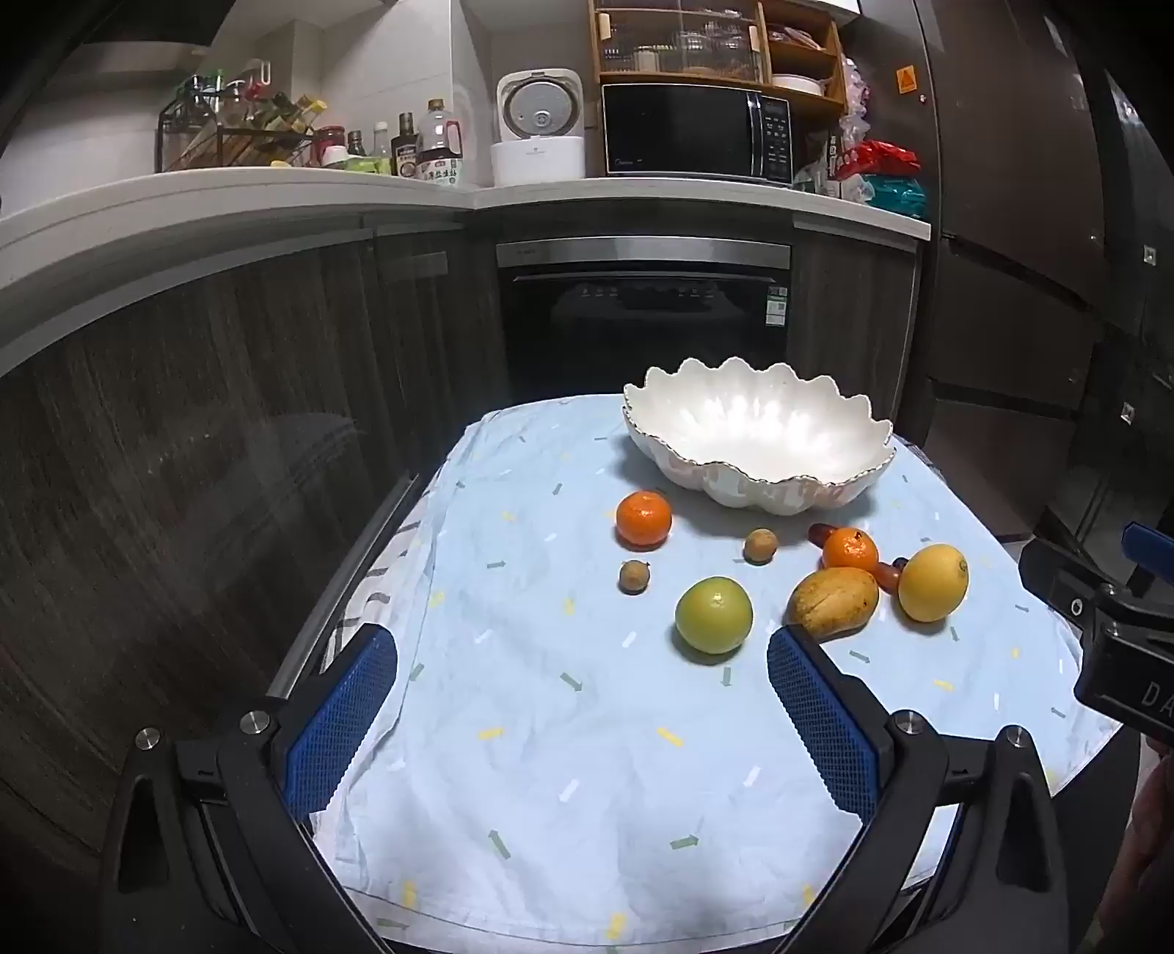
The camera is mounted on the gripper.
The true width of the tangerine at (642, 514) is 1.7 inches.
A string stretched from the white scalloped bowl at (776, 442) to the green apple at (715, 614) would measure 12.6 inches.
